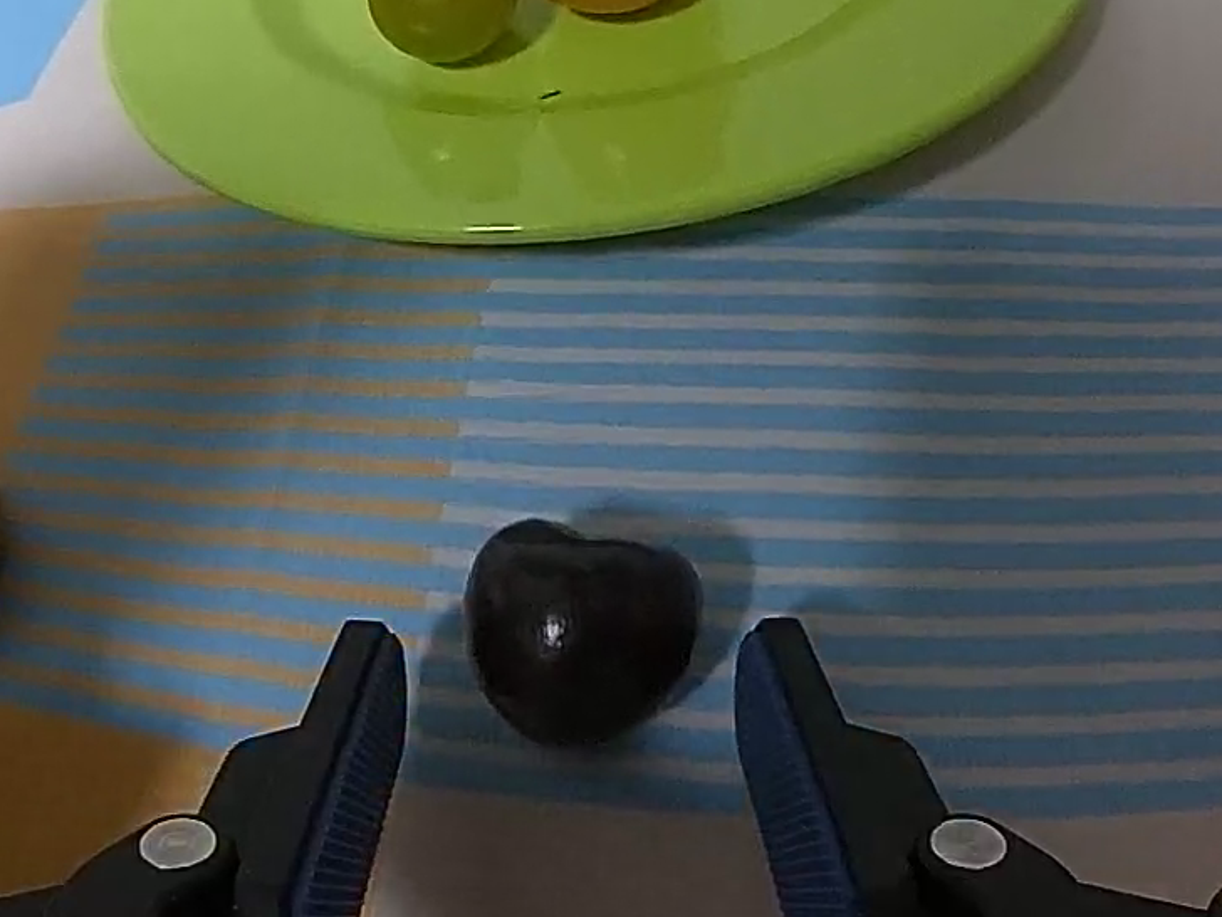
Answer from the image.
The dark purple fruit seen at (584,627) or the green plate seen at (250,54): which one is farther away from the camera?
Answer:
The green plate
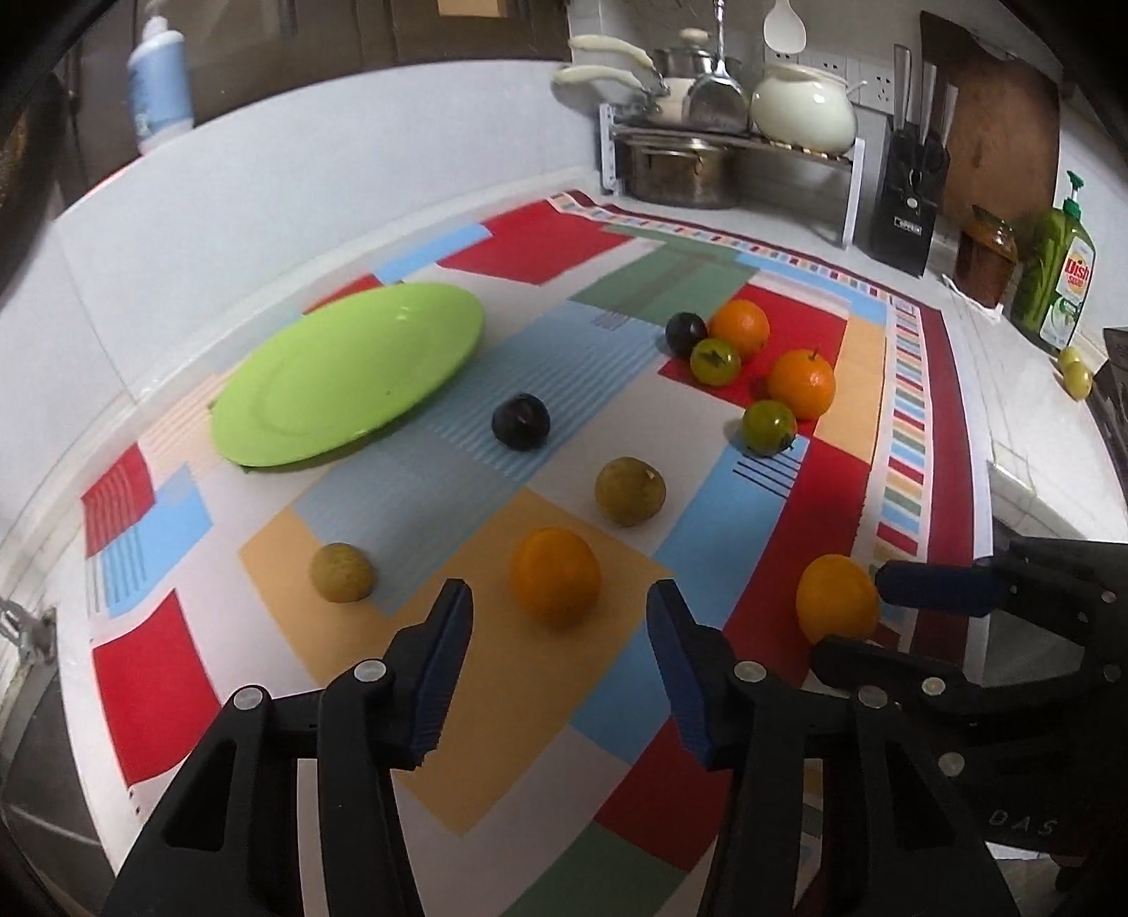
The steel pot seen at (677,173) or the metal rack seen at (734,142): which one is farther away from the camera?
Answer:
The steel pot
